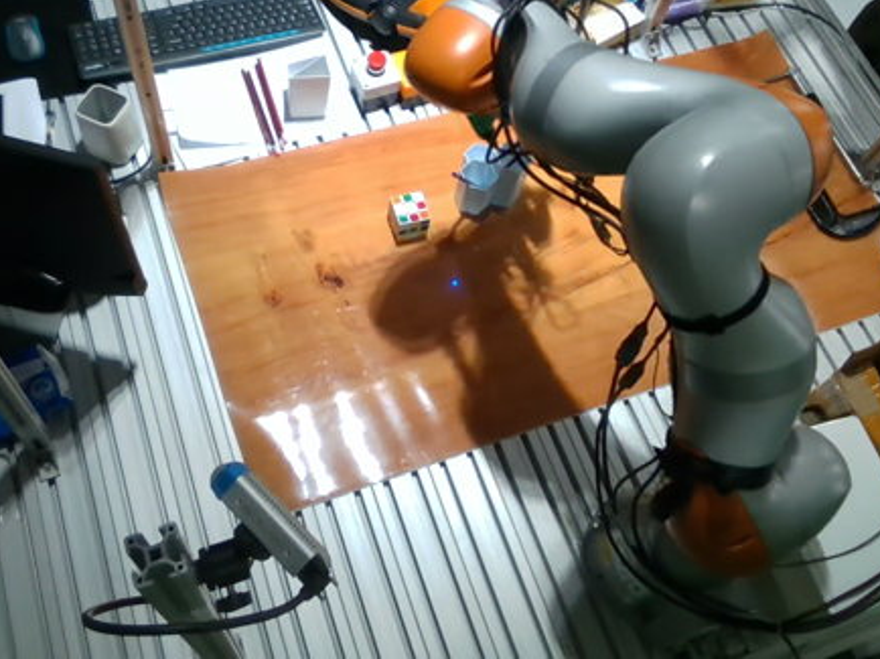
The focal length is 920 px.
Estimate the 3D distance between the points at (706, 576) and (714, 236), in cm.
39.0
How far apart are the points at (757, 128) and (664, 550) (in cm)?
46.5
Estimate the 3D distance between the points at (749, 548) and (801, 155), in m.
0.41
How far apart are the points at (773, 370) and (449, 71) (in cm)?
48.4
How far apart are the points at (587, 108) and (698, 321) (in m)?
0.24
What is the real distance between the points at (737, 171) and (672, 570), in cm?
46.0
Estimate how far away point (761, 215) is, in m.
0.81
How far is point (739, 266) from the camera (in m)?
0.82
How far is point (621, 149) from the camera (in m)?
0.94
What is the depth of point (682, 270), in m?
0.82
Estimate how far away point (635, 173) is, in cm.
83.0
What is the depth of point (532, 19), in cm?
102.2
